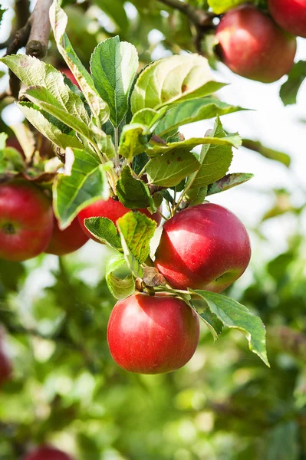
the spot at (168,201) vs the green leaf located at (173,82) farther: spot at (168,201)
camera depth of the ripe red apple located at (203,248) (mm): 659
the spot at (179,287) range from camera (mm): 678
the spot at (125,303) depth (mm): 685
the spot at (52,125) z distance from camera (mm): 668
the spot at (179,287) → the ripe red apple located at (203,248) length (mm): 40
